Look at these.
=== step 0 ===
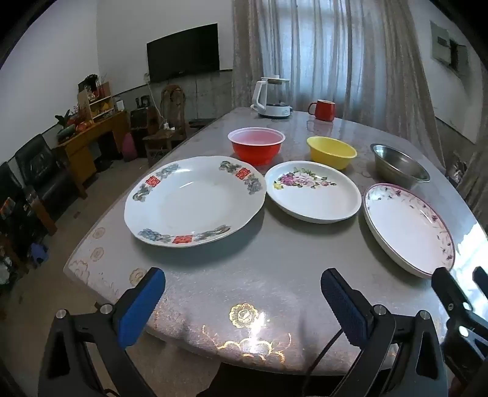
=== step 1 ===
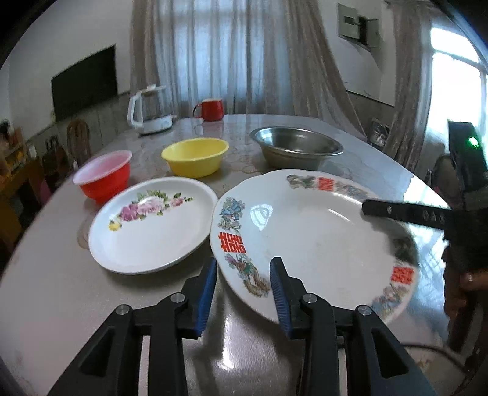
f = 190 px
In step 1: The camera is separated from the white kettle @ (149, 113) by 53 cm.
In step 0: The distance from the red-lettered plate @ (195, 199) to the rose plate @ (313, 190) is 19 cm.
